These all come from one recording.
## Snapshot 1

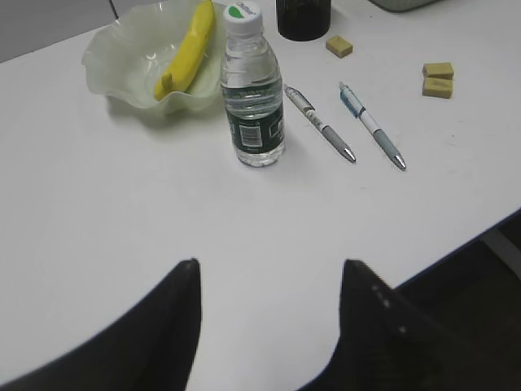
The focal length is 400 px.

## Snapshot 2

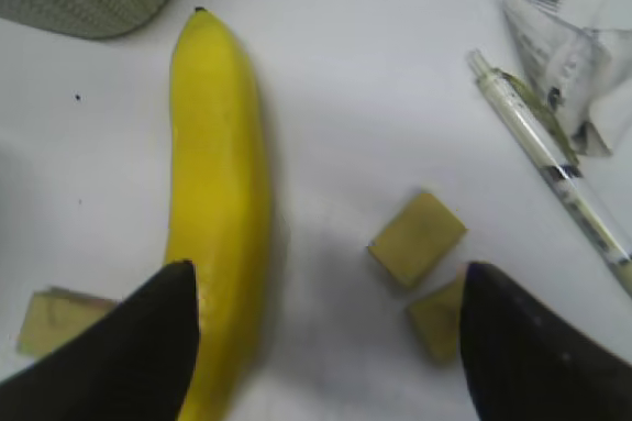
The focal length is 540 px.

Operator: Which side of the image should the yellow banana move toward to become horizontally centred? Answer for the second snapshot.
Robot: right
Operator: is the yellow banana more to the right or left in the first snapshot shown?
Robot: left
